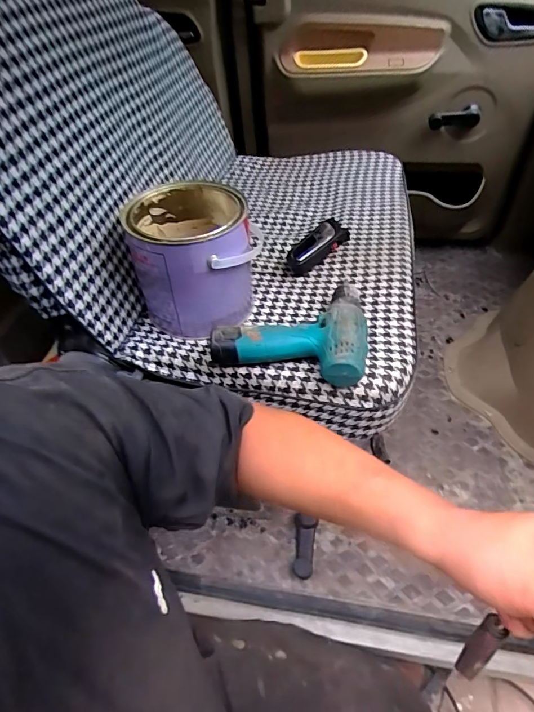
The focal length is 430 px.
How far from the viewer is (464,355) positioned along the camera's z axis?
96.6 centimetres

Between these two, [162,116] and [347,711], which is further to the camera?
[162,116]

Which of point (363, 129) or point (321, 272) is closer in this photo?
point (321, 272)

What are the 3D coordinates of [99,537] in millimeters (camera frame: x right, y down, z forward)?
(-100, 109, 258)

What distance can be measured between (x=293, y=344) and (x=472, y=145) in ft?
2.769

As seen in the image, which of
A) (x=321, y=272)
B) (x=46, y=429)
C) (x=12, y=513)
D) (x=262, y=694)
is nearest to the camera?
(x=12, y=513)

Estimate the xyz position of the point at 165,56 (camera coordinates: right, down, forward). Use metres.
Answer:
(-0.161, -0.474, 0.680)

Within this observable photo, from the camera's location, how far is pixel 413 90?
95.2cm

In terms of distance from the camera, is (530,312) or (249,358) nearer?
(249,358)

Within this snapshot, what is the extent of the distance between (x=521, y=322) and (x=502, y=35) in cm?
57.4

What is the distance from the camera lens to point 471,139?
1.022m

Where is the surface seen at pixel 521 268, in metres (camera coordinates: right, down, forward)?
(0.694, -0.239, 1.173)

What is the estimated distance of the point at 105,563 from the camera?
257 mm

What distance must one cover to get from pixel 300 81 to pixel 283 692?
1129 millimetres

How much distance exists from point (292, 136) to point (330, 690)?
1099 mm

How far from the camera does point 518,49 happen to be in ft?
2.850

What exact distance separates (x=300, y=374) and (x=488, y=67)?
84.9cm

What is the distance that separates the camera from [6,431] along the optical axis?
0.238 m

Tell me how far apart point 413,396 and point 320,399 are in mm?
449

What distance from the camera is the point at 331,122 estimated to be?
3.407ft

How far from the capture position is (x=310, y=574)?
665mm

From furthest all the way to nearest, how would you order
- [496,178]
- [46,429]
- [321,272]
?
1. [496,178]
2. [321,272]
3. [46,429]

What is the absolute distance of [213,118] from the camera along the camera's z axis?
855 mm
